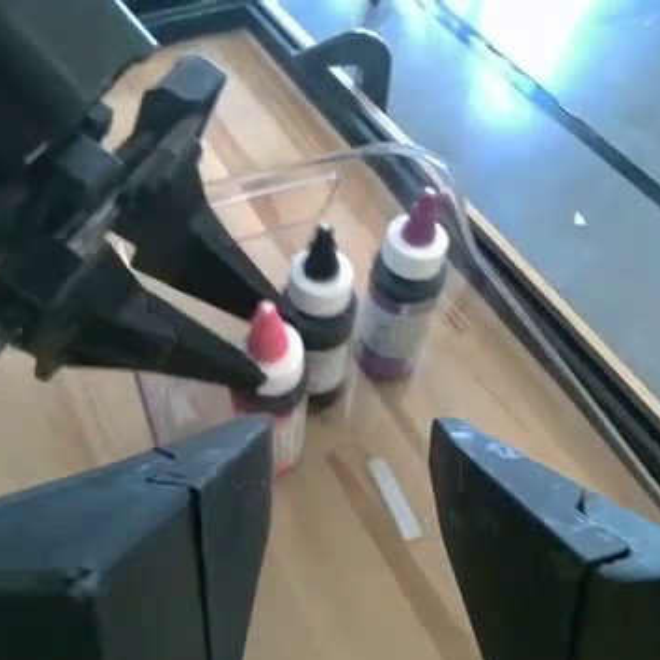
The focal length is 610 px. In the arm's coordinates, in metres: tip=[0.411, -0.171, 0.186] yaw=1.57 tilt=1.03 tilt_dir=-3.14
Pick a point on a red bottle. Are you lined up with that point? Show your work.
Red bottle: pixel (276, 381)
Spot straight below the gripper: (329, 654)
Offset right in the image ≈ -0.021 m
Offset up in the image ≈ 0.073 m
Image right, in the arm's axes = (cos(yaw), sin(yaw)) = (cos(1.57), sin(1.57)) = (0.001, 1.000)
Image up, in the arm's axes = (-sin(yaw), cos(yaw)) = (-1.000, 0.001)
Move = offset right × image right + offset up × image up = -0.021 × (0.001, 1.000) + 0.073 × (-1.000, 0.001) = (-0.073, -0.021) m
New position = tip + move = (0.411, -0.171) + (-0.073, -0.021) = (0.338, -0.192) m
Length of the move = √((-0.073)² + (-0.021)²) = 0.076 m
Lined up (within 0.02 m)? 0.076 ≥ 0.02, so no
